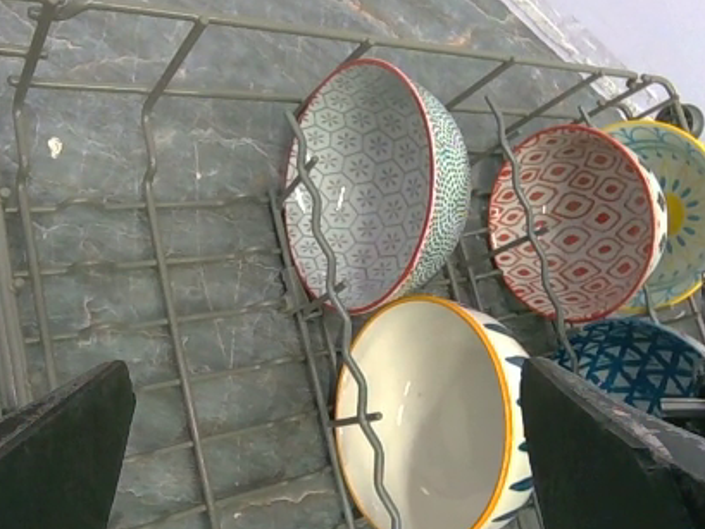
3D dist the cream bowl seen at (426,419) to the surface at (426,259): 2.9 in.
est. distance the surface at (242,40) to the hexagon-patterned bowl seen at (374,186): 5.2 in.
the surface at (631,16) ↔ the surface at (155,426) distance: 18.7 in.
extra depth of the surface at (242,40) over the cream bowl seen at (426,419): 3.7 in.
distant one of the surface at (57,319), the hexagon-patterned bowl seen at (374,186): The hexagon-patterned bowl seen at (374,186).
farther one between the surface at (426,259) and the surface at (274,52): The surface at (274,52).
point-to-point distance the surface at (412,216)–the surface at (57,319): 6.5 in.
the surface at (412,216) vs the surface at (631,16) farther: The surface at (631,16).
